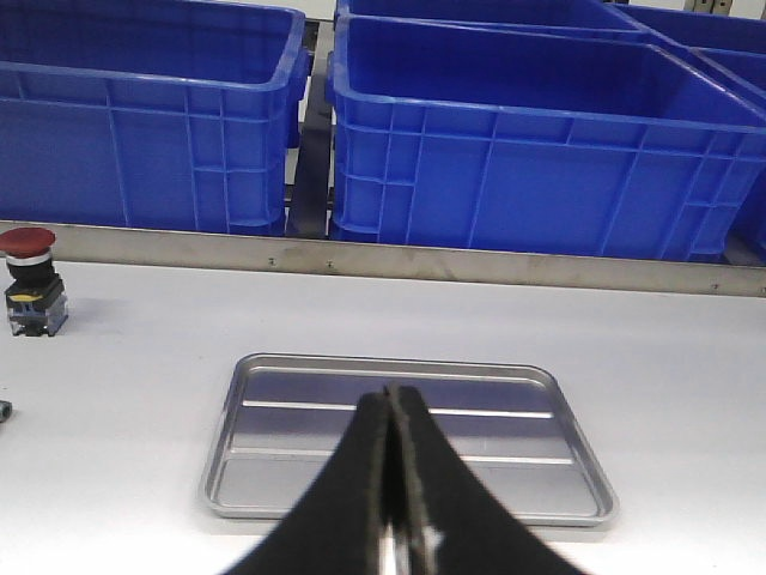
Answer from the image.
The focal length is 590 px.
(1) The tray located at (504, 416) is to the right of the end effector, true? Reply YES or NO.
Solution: YES
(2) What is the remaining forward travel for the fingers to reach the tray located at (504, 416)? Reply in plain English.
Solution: Looking down the gripper's axis, the fingertips are behind the tray located at (504, 416) by 0.252 m.
